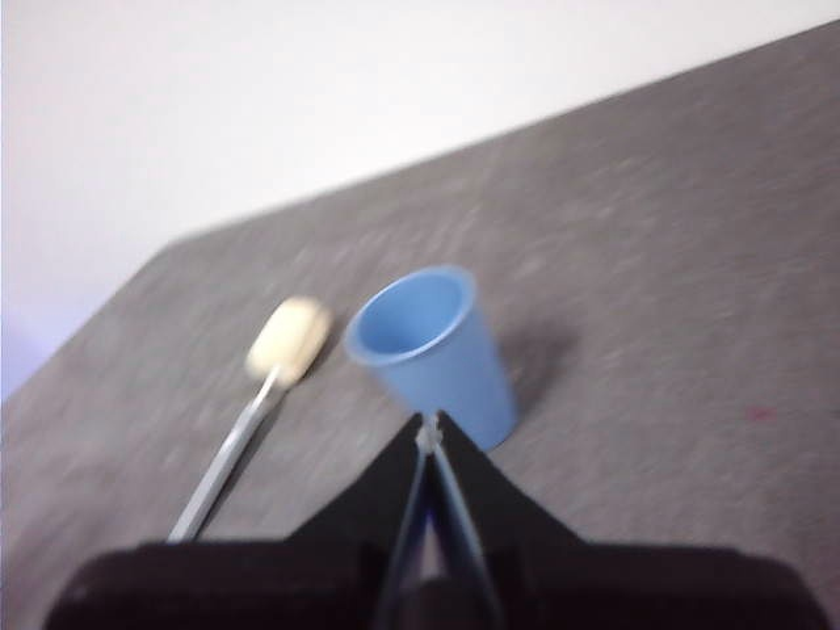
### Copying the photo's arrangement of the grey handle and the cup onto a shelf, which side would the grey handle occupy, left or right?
Left

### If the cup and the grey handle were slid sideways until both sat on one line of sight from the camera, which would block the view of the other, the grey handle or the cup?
The cup

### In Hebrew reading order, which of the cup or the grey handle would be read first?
The cup

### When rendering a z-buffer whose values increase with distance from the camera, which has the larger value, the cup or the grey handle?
The grey handle

